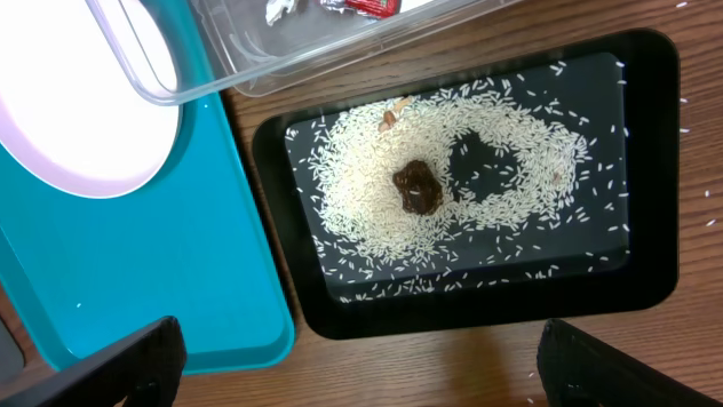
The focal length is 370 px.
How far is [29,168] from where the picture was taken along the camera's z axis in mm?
327

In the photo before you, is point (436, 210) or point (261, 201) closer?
point (436, 210)

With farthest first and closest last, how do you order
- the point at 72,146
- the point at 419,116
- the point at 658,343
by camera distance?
the point at 72,146, the point at 658,343, the point at 419,116

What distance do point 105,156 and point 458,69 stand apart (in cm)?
30.5

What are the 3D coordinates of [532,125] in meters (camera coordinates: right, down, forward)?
(0.122, -0.056, 0.265)

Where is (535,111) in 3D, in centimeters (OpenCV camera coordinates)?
(12.3, -6.5, 26.2)

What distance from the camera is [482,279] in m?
0.310

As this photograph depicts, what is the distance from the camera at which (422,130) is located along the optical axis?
10.89 inches

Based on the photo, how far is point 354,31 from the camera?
0.862 ft

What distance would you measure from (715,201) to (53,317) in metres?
0.620

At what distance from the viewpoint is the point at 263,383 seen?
1.263 feet

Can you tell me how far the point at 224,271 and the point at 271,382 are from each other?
0.430 feet

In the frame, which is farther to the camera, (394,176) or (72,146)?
(72,146)

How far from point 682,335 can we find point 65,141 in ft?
1.793

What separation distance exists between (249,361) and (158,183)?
19.1 cm

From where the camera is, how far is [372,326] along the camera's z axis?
0.332m

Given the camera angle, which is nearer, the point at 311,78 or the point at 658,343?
the point at 311,78

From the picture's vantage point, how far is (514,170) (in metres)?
0.277

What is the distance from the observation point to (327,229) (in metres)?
0.317

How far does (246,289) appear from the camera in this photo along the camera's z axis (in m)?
0.351

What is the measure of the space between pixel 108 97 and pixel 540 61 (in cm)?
33.9

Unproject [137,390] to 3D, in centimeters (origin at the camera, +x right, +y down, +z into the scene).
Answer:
(-4.8, 4.0, 7.8)

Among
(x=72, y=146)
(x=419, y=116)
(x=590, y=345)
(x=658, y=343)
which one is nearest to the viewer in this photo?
(x=590, y=345)
